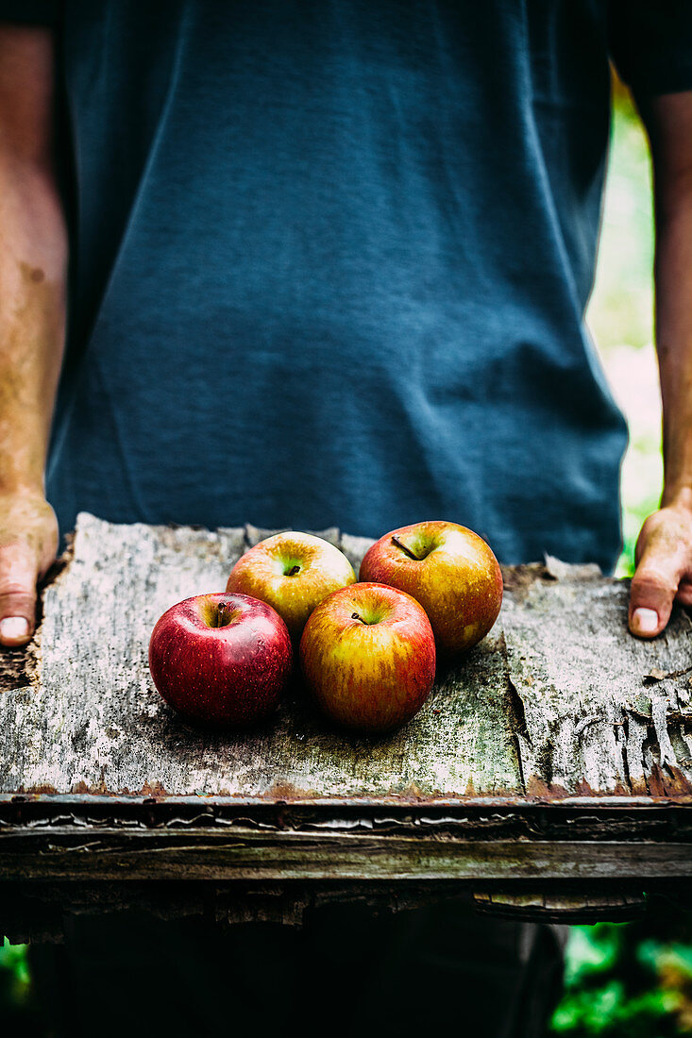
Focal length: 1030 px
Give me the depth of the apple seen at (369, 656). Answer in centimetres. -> The apple seen at (369, 656) sits about 51.2 cm away.
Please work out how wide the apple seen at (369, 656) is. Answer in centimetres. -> Probably around 6.8 cm.
